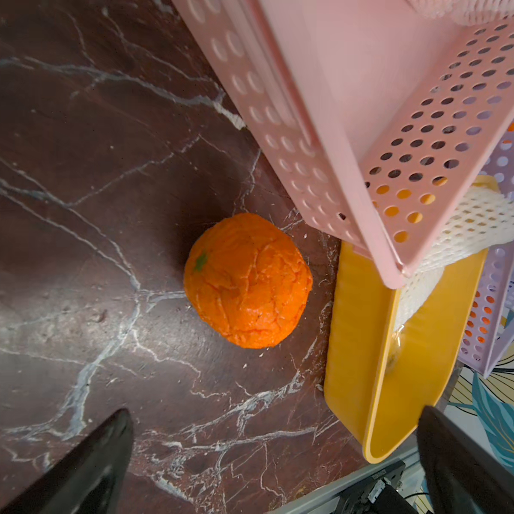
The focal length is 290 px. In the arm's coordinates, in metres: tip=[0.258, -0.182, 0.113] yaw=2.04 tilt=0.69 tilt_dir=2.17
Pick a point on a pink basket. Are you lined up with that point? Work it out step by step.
Pink basket: at (376, 97)
Going straight down, the gripper lands at: (166, 298)
Gap right in the picture ≈ 0.173 m
Gap up in the picture ≈ 0.105 m
Picture right, in the arm's axes = (cos(yaw), sin(yaw)) = (cos(2.04), sin(2.04)) = (-0.452, 0.892)
Picture up, in the arm's axes = (-sin(yaw), cos(yaw)) = (-0.892, -0.452)
Move = gap right · picture right + gap up · picture up = 0.173 · (-0.452, 0.892) + 0.105 · (-0.892, -0.452) = (-0.172, 0.107) m
New position = tip + move = (0.258, -0.182) + (-0.172, 0.107) = (0.086, -0.075) m
Distance to move = √((-0.172)² + 0.107²) = 0.203 m
Lined up (within 0.02 m)? 0.203 ≥ 0.02, so no
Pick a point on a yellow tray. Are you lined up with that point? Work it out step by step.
Yellow tray: at (376, 397)
Going straight down, the gripper lands at: (166, 298)
Gap right in the picture ≈ 0.121 m
Gap up in the picture ≈ -0.093 m
Picture right, in the arm's axes = (cos(yaw), sin(yaw)) = (cos(2.04), sin(2.04)) = (-0.452, 0.892)
Picture up, in the arm's axes = (-sin(yaw), cos(yaw)) = (-0.892, -0.452)
Move = gap right · picture right + gap up · picture up = 0.121 · (-0.452, 0.892) + (-0.093) · (-0.892, -0.452) = (0.028, 0.150) m
New position = tip + move = (0.258, -0.182) + (0.028, 0.150) = (0.286, -0.032) m
Distance to move = √(0.028² + 0.150²) = 0.153 m
Lined up (within 0.02 m)? 0.153 ≥ 0.02, so no
